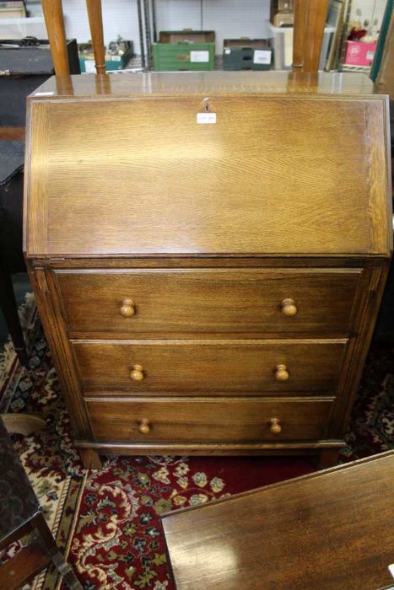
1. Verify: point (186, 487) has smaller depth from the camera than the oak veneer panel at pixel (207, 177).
No
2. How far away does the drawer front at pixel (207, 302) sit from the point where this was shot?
About 1.42m from the camera.
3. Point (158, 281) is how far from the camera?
Depth: 1.40m.
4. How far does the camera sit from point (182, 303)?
Maybe 1.43m.
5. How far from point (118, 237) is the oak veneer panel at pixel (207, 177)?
The distance is about 0.23m.
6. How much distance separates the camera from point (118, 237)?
Around 1.36m.
